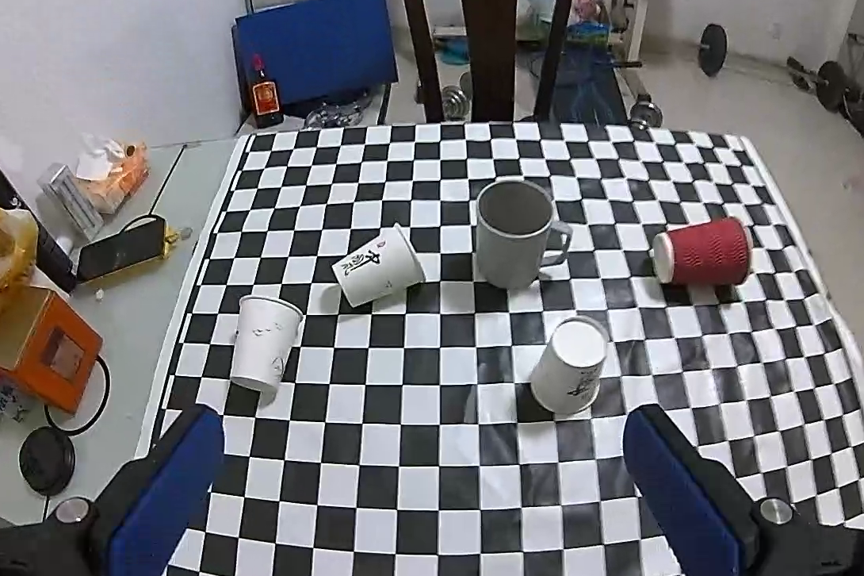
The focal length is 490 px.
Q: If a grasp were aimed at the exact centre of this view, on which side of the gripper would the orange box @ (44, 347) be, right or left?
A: Left.
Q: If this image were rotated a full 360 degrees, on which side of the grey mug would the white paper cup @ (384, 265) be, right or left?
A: Left.
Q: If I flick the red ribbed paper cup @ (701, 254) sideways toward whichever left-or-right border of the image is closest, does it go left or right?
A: Right.
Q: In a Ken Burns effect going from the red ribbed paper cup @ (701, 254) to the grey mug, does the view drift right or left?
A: Left.
